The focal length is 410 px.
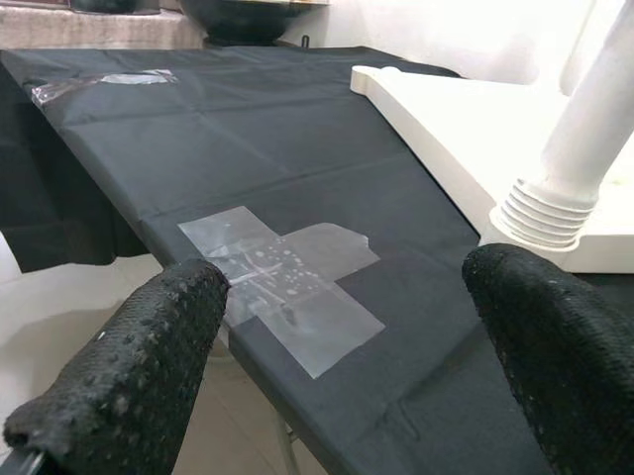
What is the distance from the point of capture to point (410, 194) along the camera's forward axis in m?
0.376

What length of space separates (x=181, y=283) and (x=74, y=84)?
1.802 ft

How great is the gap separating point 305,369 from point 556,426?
0.137 meters

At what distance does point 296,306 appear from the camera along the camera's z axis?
23.2 cm

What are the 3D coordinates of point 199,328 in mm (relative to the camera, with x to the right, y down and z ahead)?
(-25, 19, 84)

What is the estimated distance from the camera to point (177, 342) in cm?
7.4

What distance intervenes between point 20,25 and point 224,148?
3.052 feet

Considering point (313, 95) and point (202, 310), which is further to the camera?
point (313, 95)

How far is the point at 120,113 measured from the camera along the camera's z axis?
455 mm

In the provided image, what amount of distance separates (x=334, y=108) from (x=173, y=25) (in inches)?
34.14

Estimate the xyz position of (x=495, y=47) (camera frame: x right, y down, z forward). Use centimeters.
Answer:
(40.6, -43.6, 89.8)

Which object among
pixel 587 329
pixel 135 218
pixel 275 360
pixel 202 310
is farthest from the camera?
pixel 135 218

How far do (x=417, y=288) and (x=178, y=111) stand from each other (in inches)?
14.70

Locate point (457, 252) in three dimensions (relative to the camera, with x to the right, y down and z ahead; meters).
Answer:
(0.105, 0.011, 0.301)

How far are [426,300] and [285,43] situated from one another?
3.642 feet

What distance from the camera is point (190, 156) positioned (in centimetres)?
38.5

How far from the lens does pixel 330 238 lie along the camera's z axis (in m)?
0.297

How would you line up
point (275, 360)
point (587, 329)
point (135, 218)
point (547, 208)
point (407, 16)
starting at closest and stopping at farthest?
1. point (587, 329)
2. point (275, 360)
3. point (547, 208)
4. point (135, 218)
5. point (407, 16)

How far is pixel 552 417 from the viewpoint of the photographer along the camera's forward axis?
7.1cm

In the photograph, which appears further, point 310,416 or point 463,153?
point 463,153

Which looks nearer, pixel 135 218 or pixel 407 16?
pixel 135 218

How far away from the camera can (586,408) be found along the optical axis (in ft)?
0.205

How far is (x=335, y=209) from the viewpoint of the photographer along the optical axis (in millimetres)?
335
